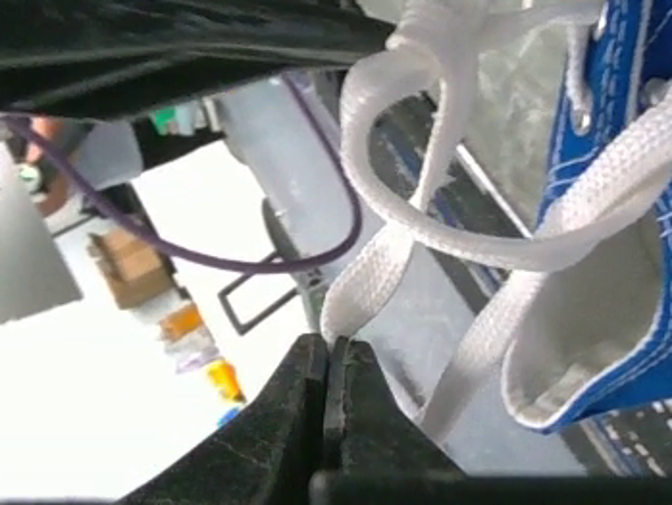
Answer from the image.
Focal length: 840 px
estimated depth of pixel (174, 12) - 129 millimetres
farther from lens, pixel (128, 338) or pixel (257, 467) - pixel (128, 338)
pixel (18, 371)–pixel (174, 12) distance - 3388 millimetres
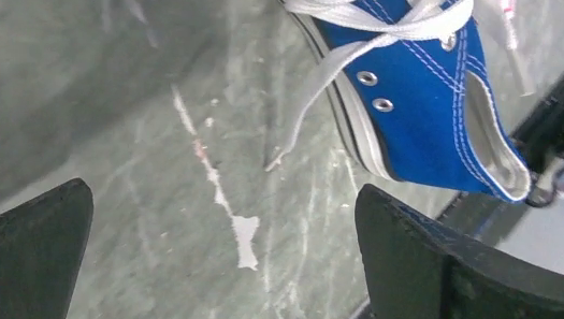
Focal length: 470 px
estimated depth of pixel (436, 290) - 92 millimetres
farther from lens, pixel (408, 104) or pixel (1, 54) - pixel (408, 104)
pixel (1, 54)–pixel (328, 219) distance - 195 millimetres
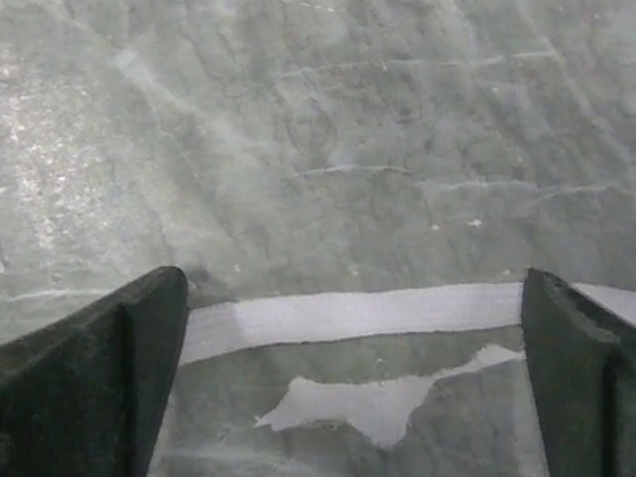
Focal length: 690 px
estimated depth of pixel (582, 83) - 156 millimetres
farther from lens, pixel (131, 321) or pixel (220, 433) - pixel (220, 433)
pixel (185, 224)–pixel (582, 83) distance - 97 millimetres
